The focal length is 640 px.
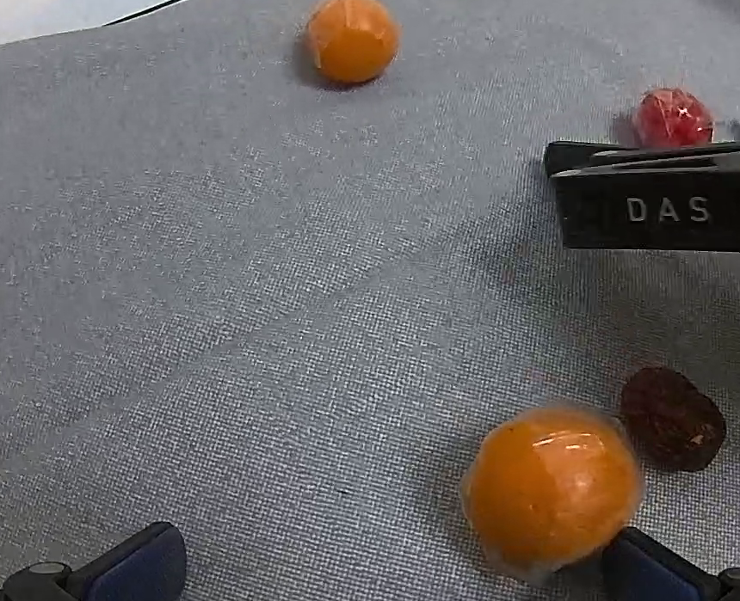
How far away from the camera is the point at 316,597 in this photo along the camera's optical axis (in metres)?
0.134

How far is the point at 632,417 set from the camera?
0.156m

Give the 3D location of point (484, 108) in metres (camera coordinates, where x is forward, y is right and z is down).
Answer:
(0.229, 0.042, -0.072)

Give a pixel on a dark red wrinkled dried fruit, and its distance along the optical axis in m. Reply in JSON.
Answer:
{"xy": [674, 419], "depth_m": 0.148}

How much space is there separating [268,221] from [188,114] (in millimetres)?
66

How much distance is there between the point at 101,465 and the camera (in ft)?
0.495

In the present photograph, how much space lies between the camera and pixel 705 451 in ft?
0.473

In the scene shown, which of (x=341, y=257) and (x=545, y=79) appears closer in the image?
(x=341, y=257)

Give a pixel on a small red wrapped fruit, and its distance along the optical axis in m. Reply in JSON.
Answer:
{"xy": [675, 118], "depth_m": 0.213}

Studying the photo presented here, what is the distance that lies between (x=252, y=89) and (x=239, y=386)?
12.6 cm

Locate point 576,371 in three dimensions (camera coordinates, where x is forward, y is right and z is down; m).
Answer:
(0.168, 0.056, 0.019)

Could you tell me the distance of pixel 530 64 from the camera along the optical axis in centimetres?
24.6

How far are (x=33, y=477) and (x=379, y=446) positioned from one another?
9.3 cm

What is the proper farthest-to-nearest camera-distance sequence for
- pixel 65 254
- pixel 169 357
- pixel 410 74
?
1. pixel 410 74
2. pixel 65 254
3. pixel 169 357

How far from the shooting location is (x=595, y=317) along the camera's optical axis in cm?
17.8

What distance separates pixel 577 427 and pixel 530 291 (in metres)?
0.059

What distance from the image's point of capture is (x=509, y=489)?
127mm

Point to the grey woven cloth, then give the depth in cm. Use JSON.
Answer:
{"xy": [162, 320], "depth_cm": 17.6}

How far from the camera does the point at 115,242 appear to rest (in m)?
0.192

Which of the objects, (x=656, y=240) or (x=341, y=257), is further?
(x=341, y=257)
